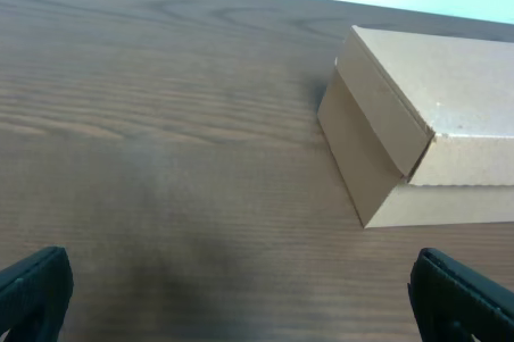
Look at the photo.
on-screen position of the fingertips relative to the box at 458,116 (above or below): below
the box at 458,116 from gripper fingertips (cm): 19.7
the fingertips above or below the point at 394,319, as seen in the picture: above
